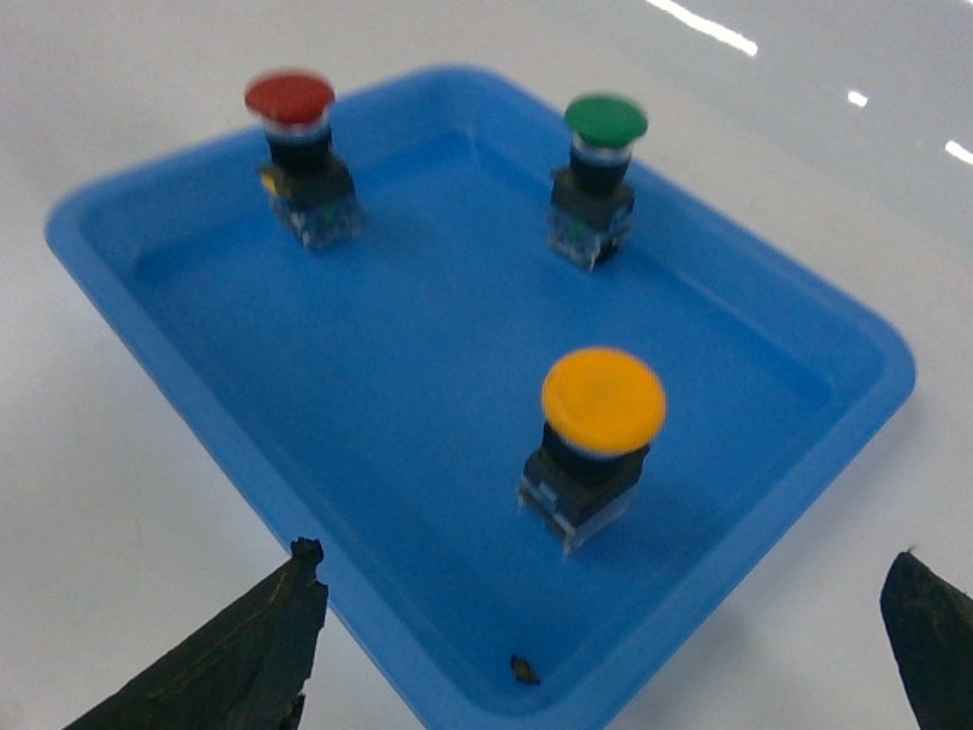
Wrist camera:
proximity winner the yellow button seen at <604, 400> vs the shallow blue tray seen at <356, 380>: yellow button
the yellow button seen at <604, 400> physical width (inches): 1.5
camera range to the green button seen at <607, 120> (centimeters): 30.3
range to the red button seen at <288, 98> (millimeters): 292
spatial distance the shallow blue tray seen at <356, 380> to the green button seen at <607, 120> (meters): 0.161
